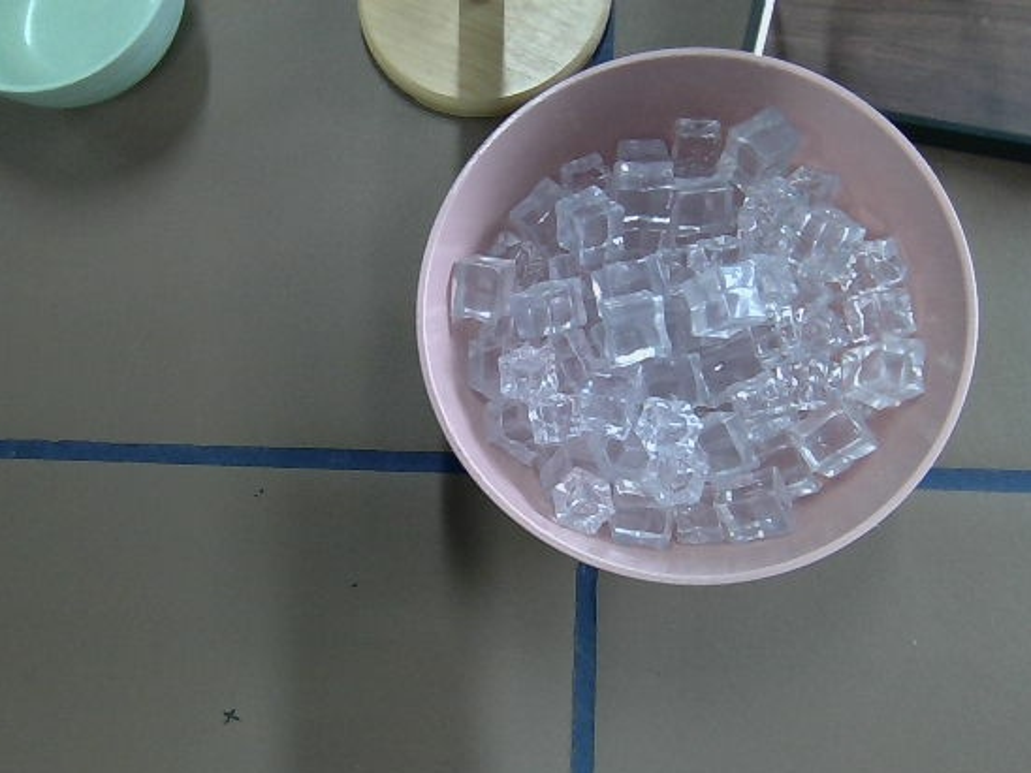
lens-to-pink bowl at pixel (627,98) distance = 35.0 centimetres
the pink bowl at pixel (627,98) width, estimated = 20.5 centimetres
